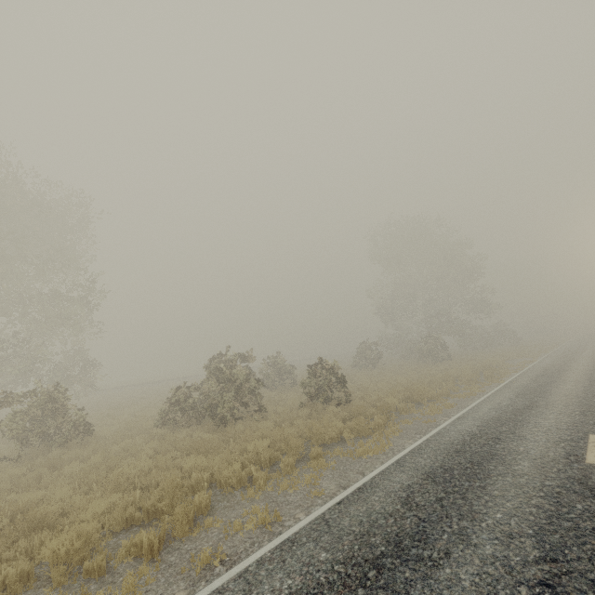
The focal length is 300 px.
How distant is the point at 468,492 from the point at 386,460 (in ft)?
8.46

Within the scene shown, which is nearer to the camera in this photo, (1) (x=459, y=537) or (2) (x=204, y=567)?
(1) (x=459, y=537)

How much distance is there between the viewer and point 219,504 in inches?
260

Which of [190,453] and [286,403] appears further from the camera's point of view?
[286,403]

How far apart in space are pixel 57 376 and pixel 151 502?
21259 mm

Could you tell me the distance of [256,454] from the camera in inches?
346

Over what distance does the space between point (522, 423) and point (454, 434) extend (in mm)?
2107

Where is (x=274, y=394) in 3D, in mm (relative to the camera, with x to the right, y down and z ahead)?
(-1513, 6455, 19766)

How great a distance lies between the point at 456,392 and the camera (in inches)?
606

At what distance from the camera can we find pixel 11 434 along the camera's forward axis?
35.7 feet

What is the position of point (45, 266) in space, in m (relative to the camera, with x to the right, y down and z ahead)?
(-15.86, -1.96, 18.69)

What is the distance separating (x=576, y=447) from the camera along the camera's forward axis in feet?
22.1

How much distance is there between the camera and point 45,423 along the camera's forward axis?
11.8 meters

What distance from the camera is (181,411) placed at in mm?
13922

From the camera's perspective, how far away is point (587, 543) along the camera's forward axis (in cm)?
388

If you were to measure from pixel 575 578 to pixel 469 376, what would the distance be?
16.1 metres

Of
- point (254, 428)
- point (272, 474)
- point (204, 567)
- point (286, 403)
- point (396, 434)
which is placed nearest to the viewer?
point (204, 567)

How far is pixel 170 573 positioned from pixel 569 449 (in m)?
8.40

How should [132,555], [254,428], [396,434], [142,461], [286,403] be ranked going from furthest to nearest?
[286,403], [254,428], [396,434], [142,461], [132,555]

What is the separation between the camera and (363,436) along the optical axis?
33.1ft

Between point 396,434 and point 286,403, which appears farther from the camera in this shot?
point 286,403

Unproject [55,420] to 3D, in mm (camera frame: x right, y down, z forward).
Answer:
(-10010, 5092, 12297)
